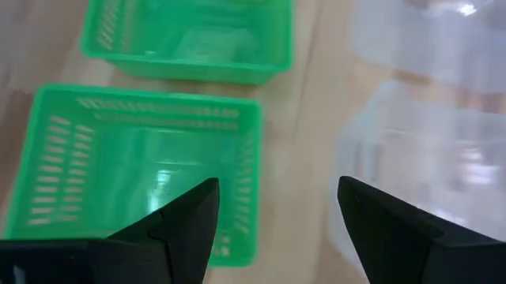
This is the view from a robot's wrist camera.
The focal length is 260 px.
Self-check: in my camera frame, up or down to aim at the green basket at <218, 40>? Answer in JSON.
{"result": "up"}
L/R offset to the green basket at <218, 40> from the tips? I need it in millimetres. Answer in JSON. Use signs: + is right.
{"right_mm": -47}
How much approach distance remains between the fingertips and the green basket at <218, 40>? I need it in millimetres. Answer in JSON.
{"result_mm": 174}
